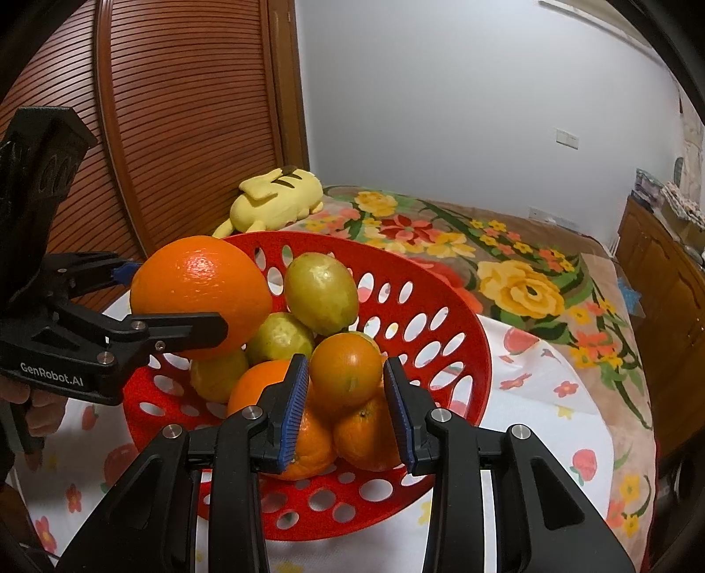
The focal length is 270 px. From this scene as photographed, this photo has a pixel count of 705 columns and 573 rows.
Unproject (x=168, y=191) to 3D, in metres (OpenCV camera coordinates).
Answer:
(-0.569, -0.326, 0.693)

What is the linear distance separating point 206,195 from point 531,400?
3.400 feet

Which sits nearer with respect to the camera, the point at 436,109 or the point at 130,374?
the point at 130,374

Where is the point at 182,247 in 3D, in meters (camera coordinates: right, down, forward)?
(-0.094, -0.026, 0.136)

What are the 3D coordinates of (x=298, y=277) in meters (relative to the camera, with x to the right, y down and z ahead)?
(-0.036, -0.012, 0.209)

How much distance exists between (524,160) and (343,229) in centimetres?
140.7

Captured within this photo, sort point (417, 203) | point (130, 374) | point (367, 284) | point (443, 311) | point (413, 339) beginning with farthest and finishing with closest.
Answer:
point (417, 203) > point (367, 284) > point (413, 339) > point (443, 311) > point (130, 374)

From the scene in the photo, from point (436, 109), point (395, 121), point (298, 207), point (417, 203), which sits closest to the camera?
point (298, 207)

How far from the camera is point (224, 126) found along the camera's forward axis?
792mm

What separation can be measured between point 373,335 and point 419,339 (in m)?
0.05

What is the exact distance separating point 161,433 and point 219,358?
0.392ft

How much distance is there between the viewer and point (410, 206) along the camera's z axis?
1.16 metres

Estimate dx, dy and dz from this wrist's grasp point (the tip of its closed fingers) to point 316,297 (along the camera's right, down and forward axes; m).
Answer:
(-0.023, -0.033, 0.074)

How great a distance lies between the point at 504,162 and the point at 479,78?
607 millimetres

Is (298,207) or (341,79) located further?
(341,79)

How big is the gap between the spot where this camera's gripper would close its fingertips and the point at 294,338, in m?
0.09

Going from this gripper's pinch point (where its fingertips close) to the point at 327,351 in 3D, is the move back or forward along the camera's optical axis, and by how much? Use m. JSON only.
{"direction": "back", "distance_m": 0.019}

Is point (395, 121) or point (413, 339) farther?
point (395, 121)

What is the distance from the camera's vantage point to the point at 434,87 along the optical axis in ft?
4.40

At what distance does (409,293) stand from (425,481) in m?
0.15

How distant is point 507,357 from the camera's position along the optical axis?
0.44 metres

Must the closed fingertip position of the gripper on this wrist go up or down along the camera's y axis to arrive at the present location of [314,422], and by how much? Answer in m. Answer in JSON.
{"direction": "down", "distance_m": 0.032}

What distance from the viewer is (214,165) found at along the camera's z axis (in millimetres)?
826

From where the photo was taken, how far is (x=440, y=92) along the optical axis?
135.0 centimetres

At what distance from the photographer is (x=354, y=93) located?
159.6cm

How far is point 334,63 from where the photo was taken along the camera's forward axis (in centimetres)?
147.6

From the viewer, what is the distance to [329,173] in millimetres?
2146
